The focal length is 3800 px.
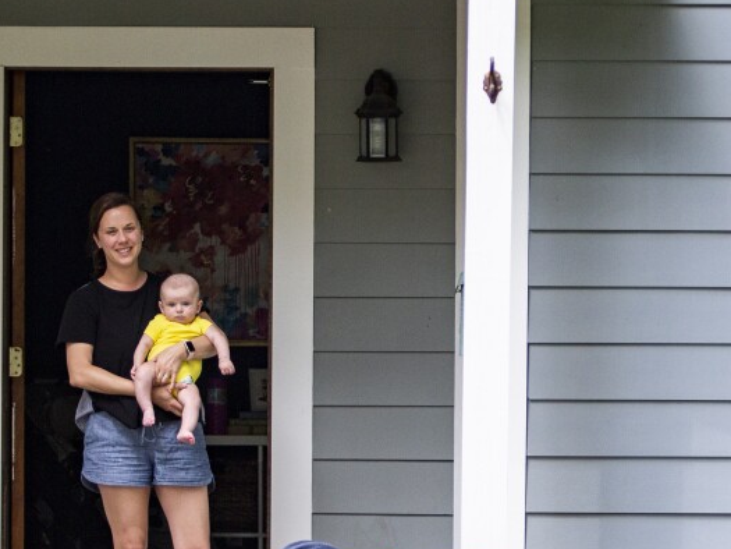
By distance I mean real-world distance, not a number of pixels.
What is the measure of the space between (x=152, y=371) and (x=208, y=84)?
355cm

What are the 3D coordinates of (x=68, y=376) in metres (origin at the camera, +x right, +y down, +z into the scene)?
(-1.17, 0.40, 15.01)

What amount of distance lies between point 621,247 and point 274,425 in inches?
64.2

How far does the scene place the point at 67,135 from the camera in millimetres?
16555

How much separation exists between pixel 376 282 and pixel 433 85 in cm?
81

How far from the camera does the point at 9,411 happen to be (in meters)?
15.2

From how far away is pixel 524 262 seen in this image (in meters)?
14.3

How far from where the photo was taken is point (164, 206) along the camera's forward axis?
1697 cm

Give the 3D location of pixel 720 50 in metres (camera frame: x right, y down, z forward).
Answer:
(1.34, -0.85, 14.35)

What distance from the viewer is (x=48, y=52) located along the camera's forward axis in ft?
49.8

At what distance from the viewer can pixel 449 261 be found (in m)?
15.1

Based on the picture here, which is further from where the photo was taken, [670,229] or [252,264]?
[252,264]

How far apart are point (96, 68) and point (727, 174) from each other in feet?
8.61

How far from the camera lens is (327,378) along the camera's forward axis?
1507 cm

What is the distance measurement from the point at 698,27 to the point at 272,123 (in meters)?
1.84

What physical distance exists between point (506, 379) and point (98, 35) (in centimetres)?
291

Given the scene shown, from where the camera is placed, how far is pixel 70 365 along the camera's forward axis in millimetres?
13487

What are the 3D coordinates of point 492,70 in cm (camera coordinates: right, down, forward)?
(44, -70, 1308)

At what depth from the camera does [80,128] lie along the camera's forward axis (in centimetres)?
1657

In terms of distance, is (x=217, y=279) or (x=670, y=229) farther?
(x=217, y=279)

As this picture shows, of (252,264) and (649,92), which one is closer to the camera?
(649,92)
